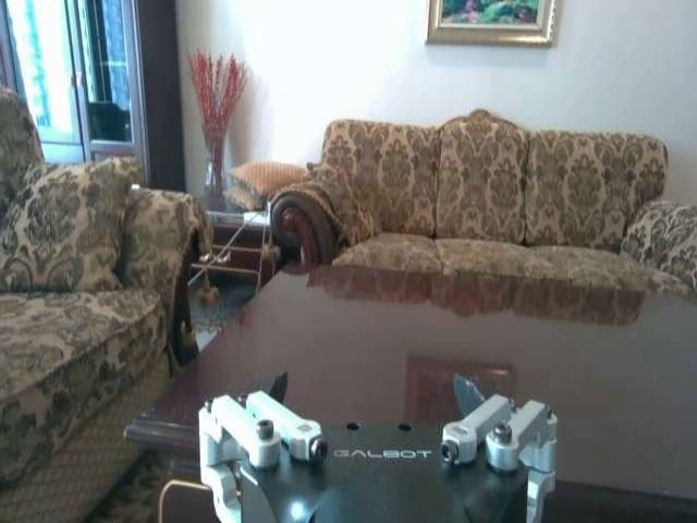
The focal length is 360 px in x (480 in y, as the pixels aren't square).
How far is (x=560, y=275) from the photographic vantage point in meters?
1.64

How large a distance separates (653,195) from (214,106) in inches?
112.07

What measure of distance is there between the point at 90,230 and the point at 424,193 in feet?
5.66

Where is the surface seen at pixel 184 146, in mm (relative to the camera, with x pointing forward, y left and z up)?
(2774, 1324, 690)

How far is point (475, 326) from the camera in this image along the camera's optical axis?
938 millimetres

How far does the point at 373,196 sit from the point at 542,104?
1.26 m

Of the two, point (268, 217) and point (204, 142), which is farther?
point (204, 142)

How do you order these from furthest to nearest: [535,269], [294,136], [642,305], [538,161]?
[294,136] → [538,161] → [535,269] → [642,305]

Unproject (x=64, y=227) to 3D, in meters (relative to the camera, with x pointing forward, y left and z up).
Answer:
(1.177, 0.965, 0.091)

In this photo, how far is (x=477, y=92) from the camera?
243.0cm

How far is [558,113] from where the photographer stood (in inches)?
93.78

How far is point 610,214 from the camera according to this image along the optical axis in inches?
81.83

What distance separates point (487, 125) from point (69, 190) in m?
2.15

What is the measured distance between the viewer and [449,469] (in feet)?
0.44

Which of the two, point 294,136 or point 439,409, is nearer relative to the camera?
point 439,409

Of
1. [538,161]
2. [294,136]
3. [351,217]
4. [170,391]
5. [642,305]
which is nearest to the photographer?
[170,391]

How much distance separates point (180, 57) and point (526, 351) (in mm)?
2837

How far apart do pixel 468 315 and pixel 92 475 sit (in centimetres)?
111.1

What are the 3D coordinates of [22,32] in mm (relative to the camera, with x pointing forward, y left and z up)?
(2390, 2230, 1168)

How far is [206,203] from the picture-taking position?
96.45 inches

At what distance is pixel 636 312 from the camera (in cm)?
107.4

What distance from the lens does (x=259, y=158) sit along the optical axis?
2.70m

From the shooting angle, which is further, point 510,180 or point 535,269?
point 510,180
